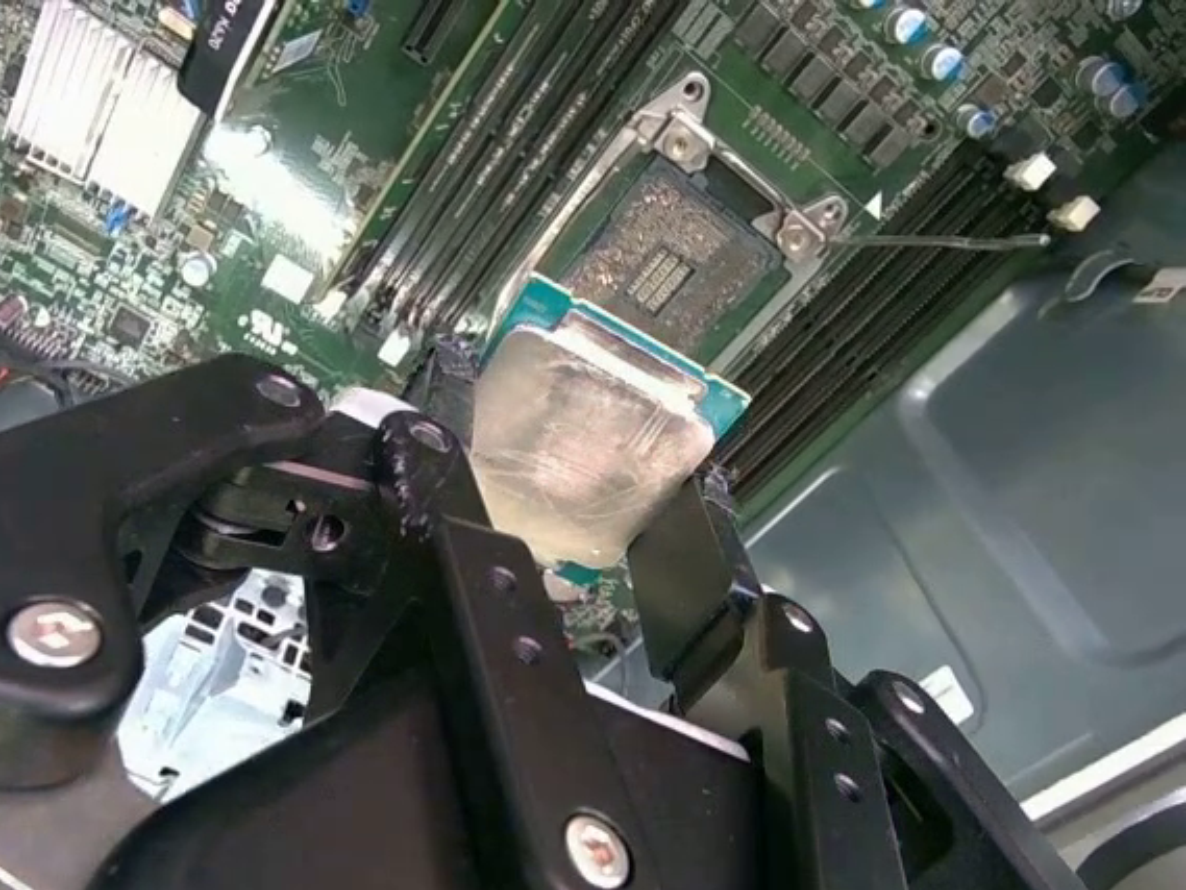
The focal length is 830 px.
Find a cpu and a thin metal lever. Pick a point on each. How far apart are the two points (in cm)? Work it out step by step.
Cpu: pixel (586, 442), depth ≈ 14.4 cm
Thin metal lever: pixel (941, 244), depth ≈ 24.9 cm
Difference across the image ≈ 13.5 cm
Depth difference = 24.9 - 14.4 = 10.5 cm
Total distance = sqrt(difference across the image^2 + depth difference^2) = sqrt(13.5^2 + 10.5^2) = 17.1 cm
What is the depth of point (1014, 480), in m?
0.226
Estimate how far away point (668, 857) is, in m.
0.074
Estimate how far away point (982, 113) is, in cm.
22.4
